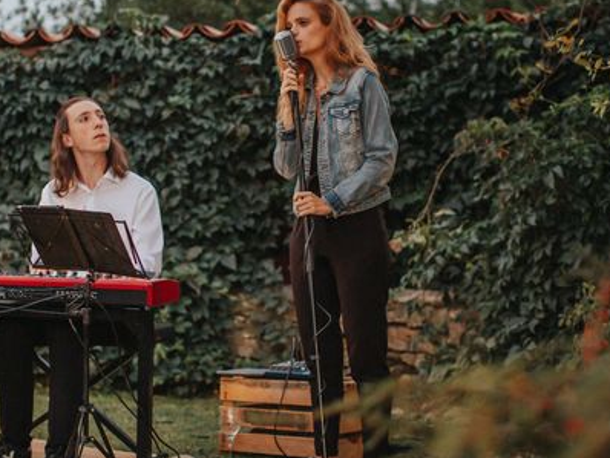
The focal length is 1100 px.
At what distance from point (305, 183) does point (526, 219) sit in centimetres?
189

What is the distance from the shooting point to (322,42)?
156 inches

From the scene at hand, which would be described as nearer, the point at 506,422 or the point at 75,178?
the point at 506,422

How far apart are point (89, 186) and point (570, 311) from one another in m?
2.23

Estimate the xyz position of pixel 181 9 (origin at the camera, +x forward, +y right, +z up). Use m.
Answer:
(16.06, -1.81, 3.21)

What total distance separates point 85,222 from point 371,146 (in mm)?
1031

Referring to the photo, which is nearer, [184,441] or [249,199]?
[184,441]

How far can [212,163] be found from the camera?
694cm

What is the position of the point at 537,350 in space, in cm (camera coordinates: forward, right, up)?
(120, 25, -13)

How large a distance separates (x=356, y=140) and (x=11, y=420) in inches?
66.4

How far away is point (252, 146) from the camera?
6.94 m

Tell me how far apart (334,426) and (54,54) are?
4.13 m

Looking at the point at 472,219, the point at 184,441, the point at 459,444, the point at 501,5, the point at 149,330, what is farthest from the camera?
the point at 501,5

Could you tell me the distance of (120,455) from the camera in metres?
4.71

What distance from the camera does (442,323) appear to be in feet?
20.0

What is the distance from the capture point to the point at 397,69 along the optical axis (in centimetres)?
668

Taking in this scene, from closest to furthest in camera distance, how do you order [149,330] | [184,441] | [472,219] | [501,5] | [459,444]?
1. [459,444]
2. [149,330]
3. [184,441]
4. [472,219]
5. [501,5]

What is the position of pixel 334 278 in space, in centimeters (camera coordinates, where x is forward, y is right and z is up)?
(393, 11, -17)

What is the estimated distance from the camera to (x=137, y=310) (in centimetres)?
371

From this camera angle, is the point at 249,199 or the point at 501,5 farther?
the point at 501,5

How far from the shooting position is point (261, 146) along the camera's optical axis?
22.7 feet

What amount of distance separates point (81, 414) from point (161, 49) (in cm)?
393

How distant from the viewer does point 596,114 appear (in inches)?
202
